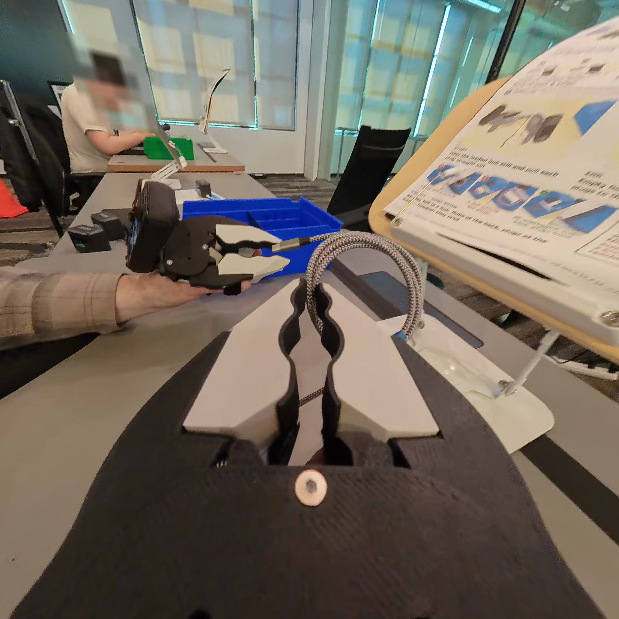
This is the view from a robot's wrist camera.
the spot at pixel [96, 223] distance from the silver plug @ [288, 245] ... 27.7 inches
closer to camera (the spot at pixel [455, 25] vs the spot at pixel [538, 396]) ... the spot at pixel [538, 396]
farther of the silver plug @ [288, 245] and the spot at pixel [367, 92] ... the spot at pixel [367, 92]
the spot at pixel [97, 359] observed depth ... 13.0 inches
